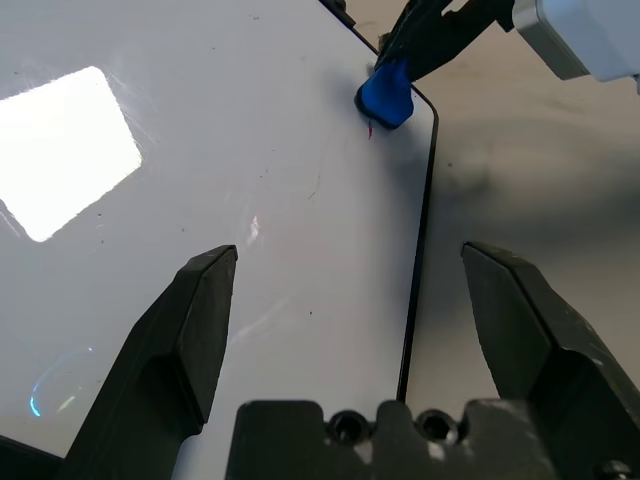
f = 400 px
Which of point [424, 84] and point [250, 268] is at the front, depth-wise? Answer in a sentence. -> The nearer one is point [250, 268].
Find the distance between point [269, 101] and point [291, 276]. Answer in a sentence. -> My estimate is 9.8 cm.
Point [269, 101] vs point [172, 337]: how much deeper into the scene is the first? Answer in a sentence. -> It's 13.1 cm farther away.
Between point [291, 276] and point [69, 255], which is nearer the lens? Tell me briefly. -> Point [69, 255].
For this image, is point [178, 165] less than 7 cm away from the camera? Write 1 for yes and 0 for no. -> 0
